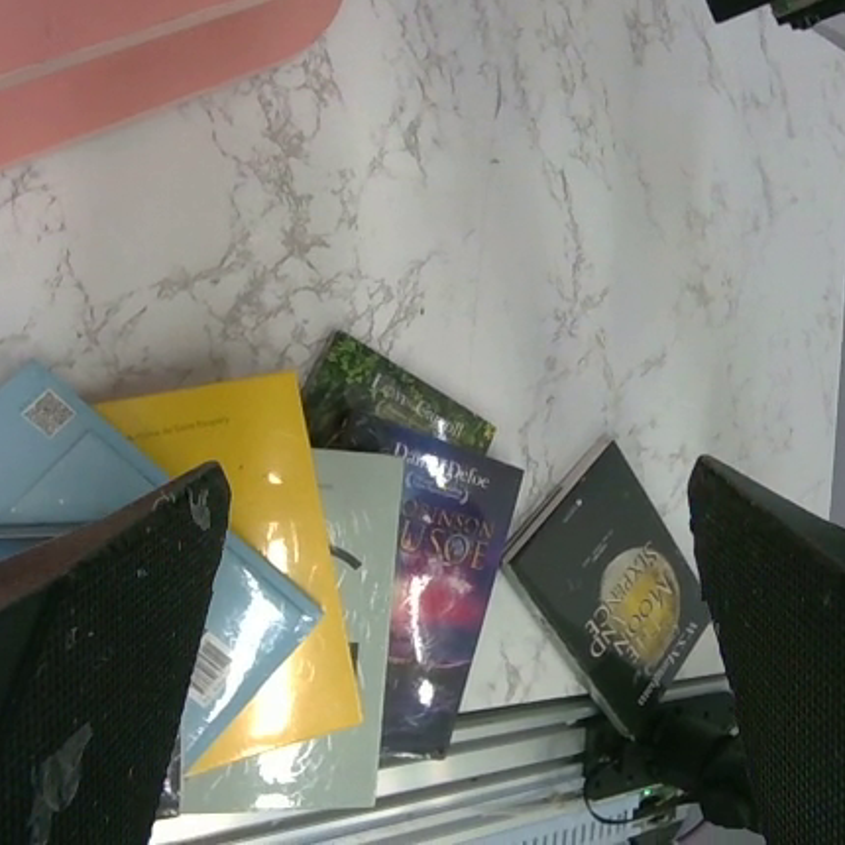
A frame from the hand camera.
If the gripper moved sideways into the yellow book at (244,423), which side of the gripper, left or right, would trail behind the contact, as the camera sees it? right
Making a two-panel strip of the purple book at (458,500) and the yellow book at (244,423) arranged as they are in the photo, which panel goes on the left, the purple book at (458,500) or the yellow book at (244,423)? the yellow book
